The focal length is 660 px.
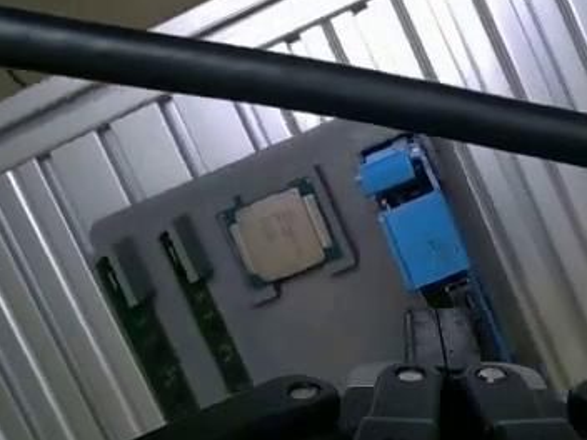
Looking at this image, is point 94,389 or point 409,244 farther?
point 94,389

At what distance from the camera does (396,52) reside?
0.347 metres

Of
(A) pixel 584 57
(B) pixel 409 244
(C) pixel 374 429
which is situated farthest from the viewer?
(A) pixel 584 57

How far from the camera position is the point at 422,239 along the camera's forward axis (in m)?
0.198

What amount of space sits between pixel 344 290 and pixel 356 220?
0.040 m

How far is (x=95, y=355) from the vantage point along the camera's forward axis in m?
0.412

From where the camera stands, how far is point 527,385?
0.363ft

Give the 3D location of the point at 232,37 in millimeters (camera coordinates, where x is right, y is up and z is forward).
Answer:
(-33, 101, 361)

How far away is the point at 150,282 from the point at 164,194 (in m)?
0.049

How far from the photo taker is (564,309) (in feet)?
1.159

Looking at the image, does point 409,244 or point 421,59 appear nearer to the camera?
point 409,244

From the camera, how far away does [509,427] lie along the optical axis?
0.093 metres

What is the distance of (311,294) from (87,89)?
17.0 cm

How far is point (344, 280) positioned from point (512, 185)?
10.6 cm

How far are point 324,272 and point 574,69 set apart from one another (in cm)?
17.4

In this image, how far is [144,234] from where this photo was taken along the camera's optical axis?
14.91 inches

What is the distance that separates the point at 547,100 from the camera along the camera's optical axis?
1.097 feet

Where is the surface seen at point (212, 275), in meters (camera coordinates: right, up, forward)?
(-0.043, -0.030, 0.375)

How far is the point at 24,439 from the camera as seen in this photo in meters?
0.430

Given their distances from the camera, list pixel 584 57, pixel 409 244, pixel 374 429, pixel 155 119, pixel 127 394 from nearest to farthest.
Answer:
pixel 374 429
pixel 409 244
pixel 584 57
pixel 155 119
pixel 127 394

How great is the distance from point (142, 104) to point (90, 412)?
18.6 centimetres

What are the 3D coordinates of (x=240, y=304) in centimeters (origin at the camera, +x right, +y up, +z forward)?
(-2.8, -4.6, 37.6)

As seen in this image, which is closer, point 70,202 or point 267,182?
point 267,182
